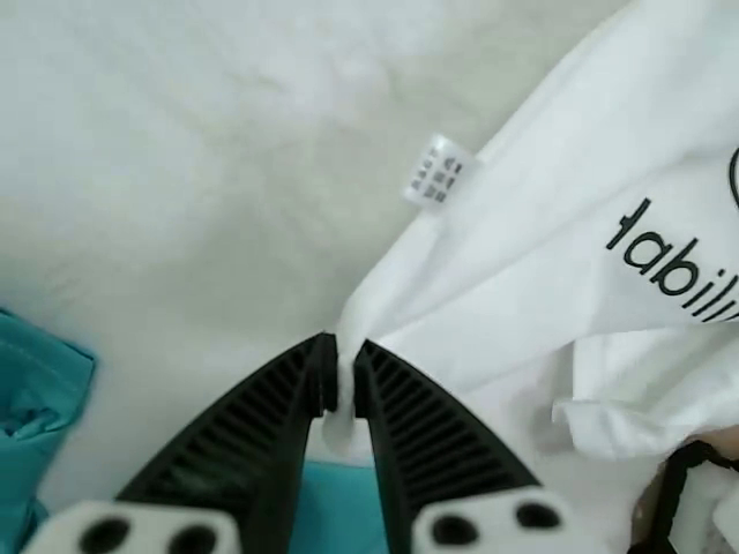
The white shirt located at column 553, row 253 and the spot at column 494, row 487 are 4 in apart.
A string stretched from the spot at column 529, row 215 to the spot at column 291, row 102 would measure 3 in.
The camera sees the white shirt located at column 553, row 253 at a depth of 7 in.
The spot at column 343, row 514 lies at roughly 8 in from the camera.
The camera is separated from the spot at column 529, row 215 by 6 in.
